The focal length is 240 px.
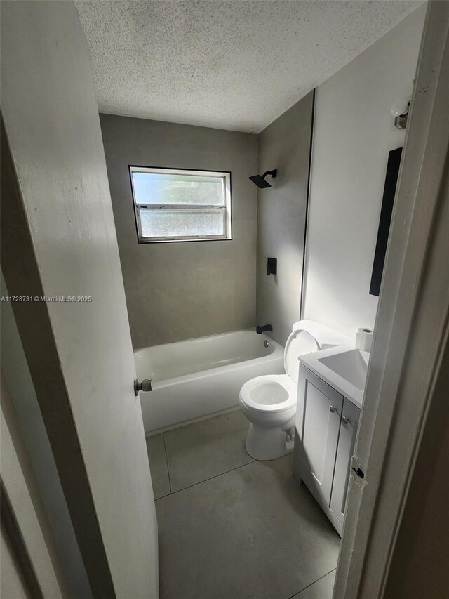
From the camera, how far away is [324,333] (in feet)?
5.37

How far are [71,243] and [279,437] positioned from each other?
5.69 feet

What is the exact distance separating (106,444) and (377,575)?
2.43ft

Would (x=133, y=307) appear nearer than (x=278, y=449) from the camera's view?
No

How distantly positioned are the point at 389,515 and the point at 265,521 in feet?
3.47

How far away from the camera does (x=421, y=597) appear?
0.57 m

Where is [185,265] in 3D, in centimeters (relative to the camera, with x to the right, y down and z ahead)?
(-40, -34, 241)

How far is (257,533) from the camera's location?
1.24m

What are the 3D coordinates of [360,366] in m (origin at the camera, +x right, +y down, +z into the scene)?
(0.77, 0.38, 1.34)

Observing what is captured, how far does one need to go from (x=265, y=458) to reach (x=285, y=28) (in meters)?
2.43

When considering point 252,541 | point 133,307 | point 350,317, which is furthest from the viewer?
point 133,307

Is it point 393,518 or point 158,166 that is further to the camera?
point 158,166

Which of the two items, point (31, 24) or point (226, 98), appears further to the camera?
point (226, 98)

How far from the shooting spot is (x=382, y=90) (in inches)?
47.9

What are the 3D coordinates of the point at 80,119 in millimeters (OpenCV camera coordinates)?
(-337, -420, 554)

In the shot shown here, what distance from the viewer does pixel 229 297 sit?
8.67 feet

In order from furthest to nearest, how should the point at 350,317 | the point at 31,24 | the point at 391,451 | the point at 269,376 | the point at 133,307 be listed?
1. the point at 133,307
2. the point at 269,376
3. the point at 350,317
4. the point at 391,451
5. the point at 31,24

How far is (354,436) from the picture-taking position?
102 centimetres

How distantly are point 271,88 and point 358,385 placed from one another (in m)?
1.97

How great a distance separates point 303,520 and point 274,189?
7.79ft

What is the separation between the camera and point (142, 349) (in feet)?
7.96

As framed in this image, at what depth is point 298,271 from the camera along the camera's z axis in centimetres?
198

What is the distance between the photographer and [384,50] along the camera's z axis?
117cm
